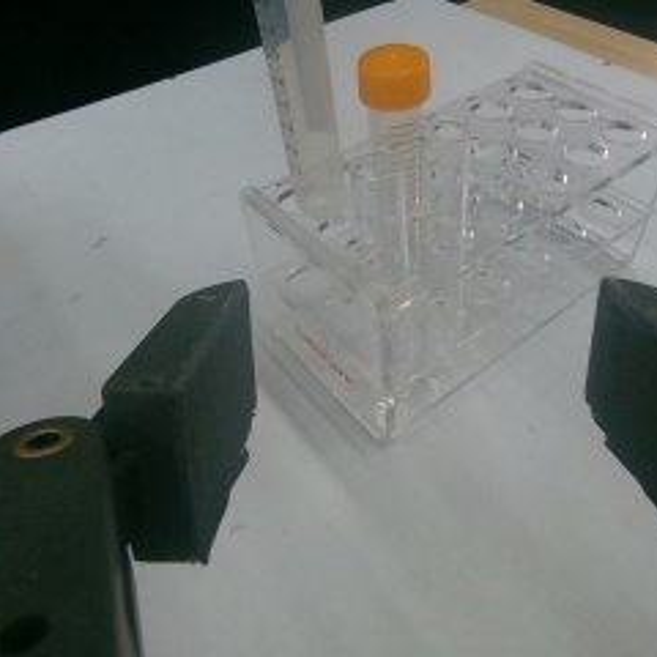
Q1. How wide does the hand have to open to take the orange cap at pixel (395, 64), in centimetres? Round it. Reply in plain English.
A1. The real width of the orange cap at pixel (395, 64) is roughly 2 cm.

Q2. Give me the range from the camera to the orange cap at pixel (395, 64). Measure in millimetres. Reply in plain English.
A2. Seen from the camera, the orange cap at pixel (395, 64) lies at a depth of 164 mm.

